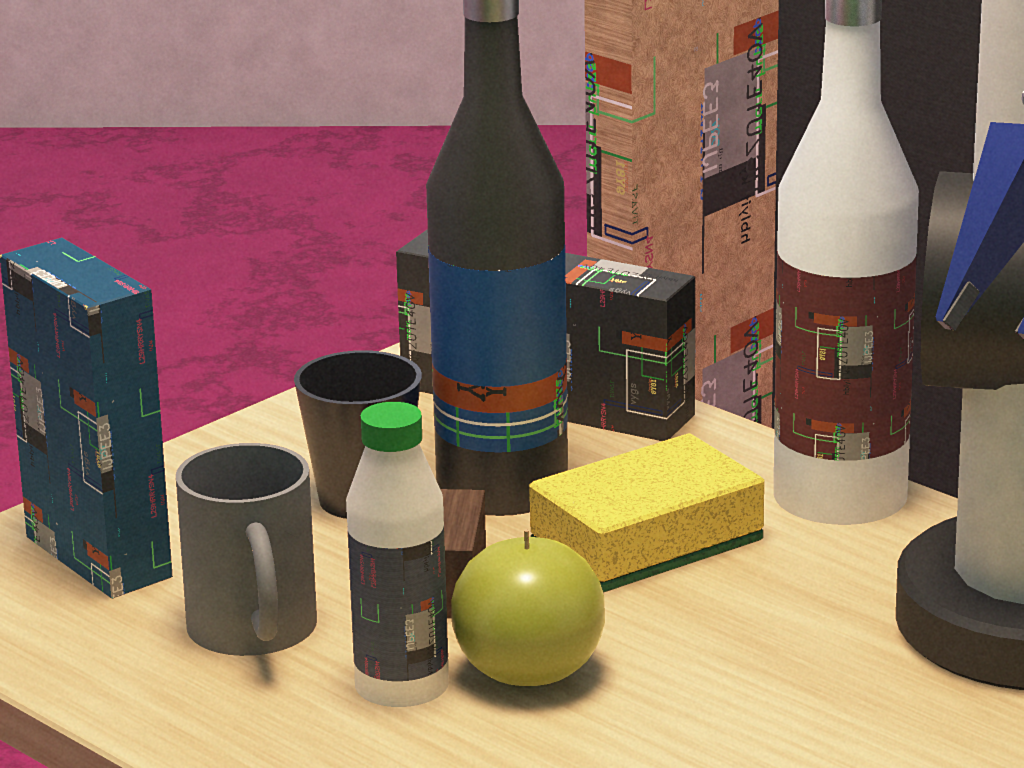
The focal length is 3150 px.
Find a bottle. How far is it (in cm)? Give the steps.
Location: (845, 293)
Edge pixels: (777, 260), (915, 263)
Size in the image = sqrt((915 - 777)^2 + (263 - 260)^2) = 138 px
True size ≈ 7.5 cm
Distance from the camera = focal length * true size / size in the image = 3150 * 7.5 / 138 = 171.2 cm
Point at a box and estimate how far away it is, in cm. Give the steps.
Location: (87, 415)
Edge pixels: (72, 244), (106, 594)
Size in the image = sqrt((106 - 72)^2 + (594 - 244)^2) = 352 px
True size ≈ 19.0 cm
Distance from the camera = focal length * true size / size in the image = 3150 * 19.0 / 352 = 170.0 cm
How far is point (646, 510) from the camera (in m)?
1.697
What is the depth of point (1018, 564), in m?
1.594
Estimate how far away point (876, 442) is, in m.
1.741
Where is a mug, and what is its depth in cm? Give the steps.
Location: (247, 548)
Edge pixels: (240, 443), (255, 654)
Size in the image = sqrt((255 - 240)^2 + (654 - 443)^2) = 212 px
True size ≈ 11.3 cm
Distance from the camera = focal length * true size / size in the image = 3150 * 11.3 / 212 = 167.9 cm
